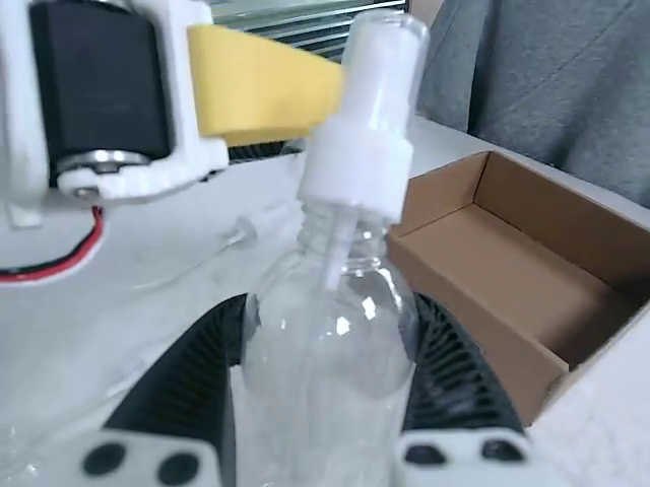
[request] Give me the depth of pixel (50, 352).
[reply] 0.255 metres
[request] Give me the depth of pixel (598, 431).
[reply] 0.251 metres
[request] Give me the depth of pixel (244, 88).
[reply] 0.105 metres
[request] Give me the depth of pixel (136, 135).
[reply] 0.099 metres
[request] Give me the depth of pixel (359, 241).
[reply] 0.103 metres
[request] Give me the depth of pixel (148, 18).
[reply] 0.099 metres
